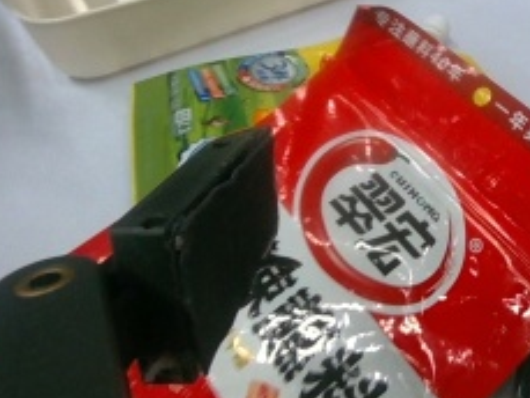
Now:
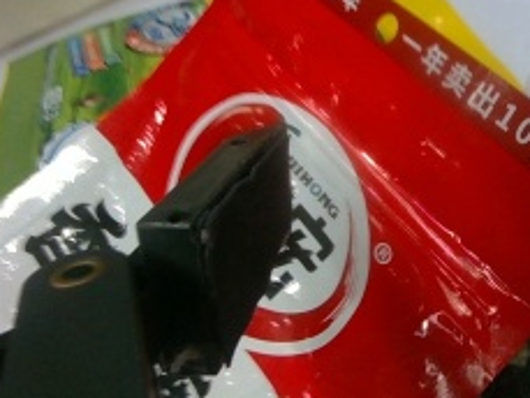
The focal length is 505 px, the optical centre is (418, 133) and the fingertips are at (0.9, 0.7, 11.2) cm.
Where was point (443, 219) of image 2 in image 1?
[522, 225]
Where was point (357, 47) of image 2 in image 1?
[458, 106]
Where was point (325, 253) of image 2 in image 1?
[427, 245]
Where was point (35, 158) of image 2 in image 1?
[175, 163]
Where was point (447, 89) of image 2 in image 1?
[527, 140]
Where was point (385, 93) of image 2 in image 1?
[479, 139]
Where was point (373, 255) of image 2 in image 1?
[468, 247]
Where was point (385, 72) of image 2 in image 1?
[480, 125]
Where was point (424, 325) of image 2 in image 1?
[505, 294]
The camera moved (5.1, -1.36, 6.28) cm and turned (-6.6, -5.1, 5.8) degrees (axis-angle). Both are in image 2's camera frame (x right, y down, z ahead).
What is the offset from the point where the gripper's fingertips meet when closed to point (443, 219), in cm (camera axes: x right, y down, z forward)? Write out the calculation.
Match in image 1: (522, 225)
Lens distortion: small
With the camera's turn undone = (522, 225) rotated by (6.6, 5.1, -5.8) degrees = (574, 154)
Parallax in x = 574 − 443 = 131 px
Pixels from centre = 574 − 418 = 156 px
Depth = (focal length × move right − pixels from centre × move ahead) / parallax = (505 × 5.1 − 156 × 6.28) / 131 = (2575.5 − 979.68) / 131 = 1595.82 / 131 = 12.2 cm
Right of the camera = (x − centre x) × depth / focal length = (443 − 418) × 12.2 / 505 = 0.6 cm
Down from the camera = (y − centre y) × depth / focal length = (219 − 133) × 12.2 / 505 = 2.1 cm
From the fingertips = (right, down, depth) − fingertips = (0.6, 2.1, 12.2) − (0.9, 0.7, 11.2) = (-0.3, 1.4, 1.0) cm
Would closing now pinch that exact spot? maybe
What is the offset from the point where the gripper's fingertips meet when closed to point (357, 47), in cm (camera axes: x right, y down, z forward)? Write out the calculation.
Match in image 1: (458, 106)
Lens distortion: small
With the camera's turn undone = (458, 106) rotated by (6.6, 5.1, -5.8) degrees = (498, 40)
Parallax in x = 498 − 357 = 141 px
Pixels from centre = 498 − 418 = 80 px
Depth = (focal length × move right − pixels from centre × move ahead) / parallax = (505 × 5.1 − 80 × 6.28) / 141 = (2575.5 − 502.4) / 141 = 2073.1 / 141 = 14.7 cm
Right of the camera = (x − centre x) × depth / focal length = (357 − 418) × 14.7 / 505 = -1.8 cm
Down from the camera = (y − centre y) × depth / focal length = (47 − 133) × 14.7 / 505 = -2.5 cm
From the fingertips = (right, down, depth) − fingertips = (-1.8, -2.5, 14.7) − (0.9, 0.7, 11.2) = (-2.7, -3.2, 3.5) cm
Would closing now pinch that exact spot? no
